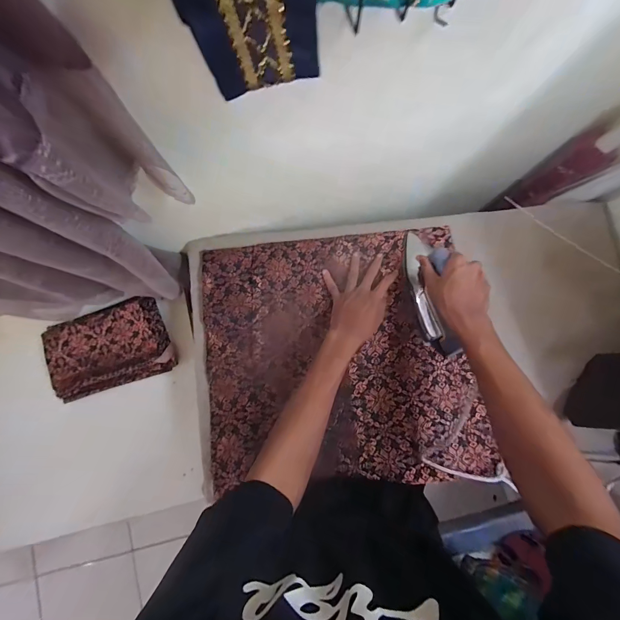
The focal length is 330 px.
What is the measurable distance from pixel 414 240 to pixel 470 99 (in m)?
0.235

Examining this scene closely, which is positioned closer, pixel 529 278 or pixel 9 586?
pixel 529 278

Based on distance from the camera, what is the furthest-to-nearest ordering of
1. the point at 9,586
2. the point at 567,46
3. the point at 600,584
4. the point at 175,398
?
the point at 9,586
the point at 175,398
the point at 567,46
the point at 600,584

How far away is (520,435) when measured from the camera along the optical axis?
13.39 inches

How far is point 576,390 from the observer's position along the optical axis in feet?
2.230

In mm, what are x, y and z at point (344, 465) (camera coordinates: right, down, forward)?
(57, 260, 542)

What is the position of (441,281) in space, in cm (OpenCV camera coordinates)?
(20.1, -4.3, 49.5)

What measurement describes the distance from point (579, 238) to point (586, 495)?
0.560 m

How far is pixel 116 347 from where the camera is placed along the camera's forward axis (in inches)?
28.78

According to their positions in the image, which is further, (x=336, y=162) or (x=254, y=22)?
(x=336, y=162)

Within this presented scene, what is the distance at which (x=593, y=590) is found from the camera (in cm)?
21.9

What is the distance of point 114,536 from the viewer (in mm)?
1500

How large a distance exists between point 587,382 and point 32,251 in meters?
0.998

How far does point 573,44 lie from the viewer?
404 mm

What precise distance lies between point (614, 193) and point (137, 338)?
39.04 inches

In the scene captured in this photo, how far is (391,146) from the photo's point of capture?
1.636 ft

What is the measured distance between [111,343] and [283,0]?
772mm

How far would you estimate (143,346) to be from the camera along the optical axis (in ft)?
2.356

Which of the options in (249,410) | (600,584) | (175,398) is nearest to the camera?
(600,584)

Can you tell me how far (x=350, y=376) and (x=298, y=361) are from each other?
99mm

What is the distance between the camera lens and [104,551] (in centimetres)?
151.6

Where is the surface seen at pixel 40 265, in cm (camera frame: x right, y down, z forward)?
(-40.1, -6.6, 48.4)
